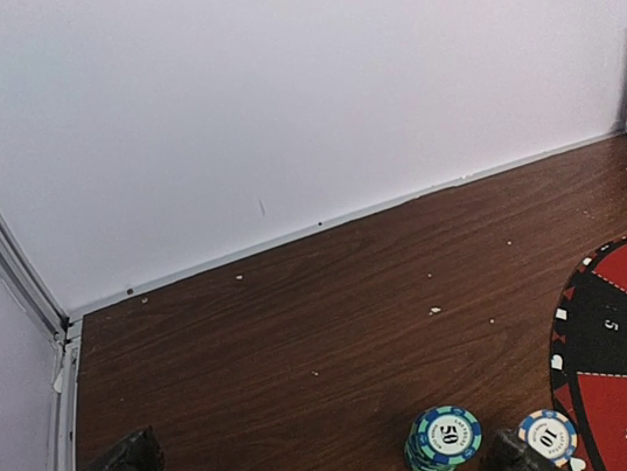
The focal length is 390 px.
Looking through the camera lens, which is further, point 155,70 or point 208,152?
point 208,152

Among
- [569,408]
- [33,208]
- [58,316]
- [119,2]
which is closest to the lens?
[569,408]

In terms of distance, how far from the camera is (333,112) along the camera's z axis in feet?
1.450

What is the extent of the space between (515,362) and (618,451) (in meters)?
0.118

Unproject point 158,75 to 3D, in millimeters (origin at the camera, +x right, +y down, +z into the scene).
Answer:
(-156, -162, 354)

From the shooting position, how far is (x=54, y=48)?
0.298 metres

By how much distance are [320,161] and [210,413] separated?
1.010ft

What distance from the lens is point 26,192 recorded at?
0.358 m

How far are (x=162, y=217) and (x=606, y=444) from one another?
19.27 inches

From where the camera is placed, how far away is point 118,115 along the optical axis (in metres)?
0.360

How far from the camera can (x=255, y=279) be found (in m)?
0.425

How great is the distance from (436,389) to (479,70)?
0.415 metres

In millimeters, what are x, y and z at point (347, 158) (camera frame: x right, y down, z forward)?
(42, -96, 481)

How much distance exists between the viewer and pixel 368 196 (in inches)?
20.63

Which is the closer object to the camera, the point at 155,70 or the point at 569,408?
the point at 569,408

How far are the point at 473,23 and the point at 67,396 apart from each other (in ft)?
2.119

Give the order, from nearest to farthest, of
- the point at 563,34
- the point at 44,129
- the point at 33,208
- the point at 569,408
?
the point at 569,408 < the point at 44,129 < the point at 33,208 < the point at 563,34

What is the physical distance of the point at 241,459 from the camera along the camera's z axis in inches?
10.26

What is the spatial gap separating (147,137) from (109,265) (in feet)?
0.562

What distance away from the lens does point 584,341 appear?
0.940ft

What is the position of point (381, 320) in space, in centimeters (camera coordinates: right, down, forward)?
(6.2, 7.8, 35.3)

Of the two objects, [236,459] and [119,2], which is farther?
[119,2]

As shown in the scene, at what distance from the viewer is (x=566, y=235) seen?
40.6 cm
